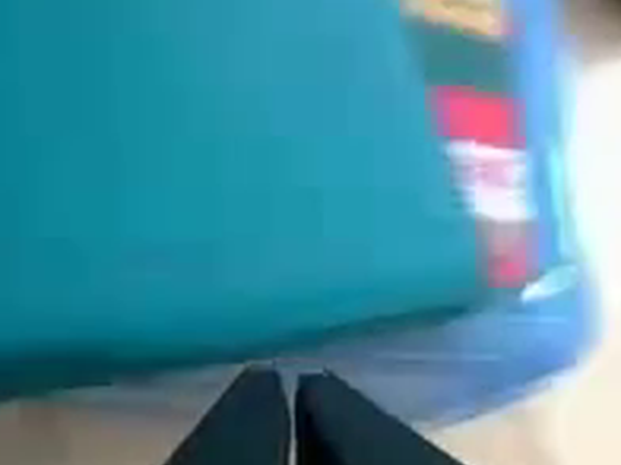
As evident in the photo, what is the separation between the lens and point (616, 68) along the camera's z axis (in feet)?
0.88

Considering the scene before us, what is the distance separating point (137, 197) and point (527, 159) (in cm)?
7.3

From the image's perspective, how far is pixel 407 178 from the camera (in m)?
0.15

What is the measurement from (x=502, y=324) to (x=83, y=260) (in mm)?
72

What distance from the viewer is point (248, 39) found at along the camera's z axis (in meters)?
0.15

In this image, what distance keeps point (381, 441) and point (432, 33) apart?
0.322ft

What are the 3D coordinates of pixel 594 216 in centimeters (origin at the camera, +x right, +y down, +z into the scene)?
(6.5, -0.4, 24.5)

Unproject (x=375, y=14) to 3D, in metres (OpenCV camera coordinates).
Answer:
(0.010, -0.034, 0.160)

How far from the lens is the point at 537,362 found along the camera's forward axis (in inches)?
6.75

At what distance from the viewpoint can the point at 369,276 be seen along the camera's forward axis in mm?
144

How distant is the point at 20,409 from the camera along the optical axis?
165 millimetres

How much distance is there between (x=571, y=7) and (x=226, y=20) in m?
0.15

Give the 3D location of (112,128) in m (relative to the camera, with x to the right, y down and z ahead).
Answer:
(-0.025, -0.013, 0.130)

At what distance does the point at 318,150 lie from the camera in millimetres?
146

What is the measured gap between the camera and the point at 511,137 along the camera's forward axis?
17.3cm

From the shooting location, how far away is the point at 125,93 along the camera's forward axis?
0.13 m

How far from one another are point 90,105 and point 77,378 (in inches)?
1.36
